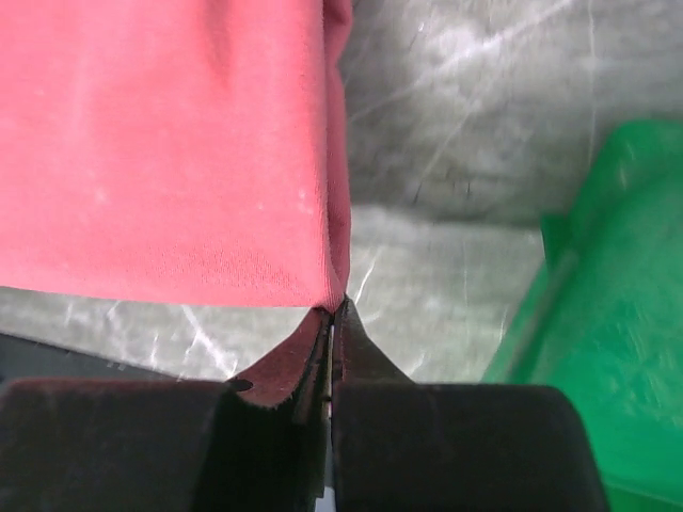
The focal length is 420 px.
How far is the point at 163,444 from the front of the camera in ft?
0.10

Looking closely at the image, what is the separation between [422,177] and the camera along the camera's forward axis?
0.534ft

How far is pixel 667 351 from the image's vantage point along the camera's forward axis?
0.595ft

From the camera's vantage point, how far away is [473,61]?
0.13m

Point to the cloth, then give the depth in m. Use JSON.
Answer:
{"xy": [160, 149], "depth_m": 0.142}

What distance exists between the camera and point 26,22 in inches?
5.42

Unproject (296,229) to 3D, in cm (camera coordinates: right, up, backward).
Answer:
(-1.7, 0.8, -13.3)

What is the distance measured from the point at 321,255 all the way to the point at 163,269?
2.43 inches

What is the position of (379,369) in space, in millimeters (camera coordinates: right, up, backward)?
(6, -23, -83)

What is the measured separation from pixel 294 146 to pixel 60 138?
91 millimetres

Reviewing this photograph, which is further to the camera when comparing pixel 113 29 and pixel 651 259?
pixel 651 259

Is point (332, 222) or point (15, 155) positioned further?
point (15, 155)

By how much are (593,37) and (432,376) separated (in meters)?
0.18

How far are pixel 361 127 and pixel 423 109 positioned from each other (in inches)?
0.94

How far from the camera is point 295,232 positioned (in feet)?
0.44

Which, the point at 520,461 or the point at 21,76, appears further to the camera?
the point at 21,76

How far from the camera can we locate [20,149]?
0.502ft

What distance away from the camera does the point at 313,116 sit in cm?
12.3
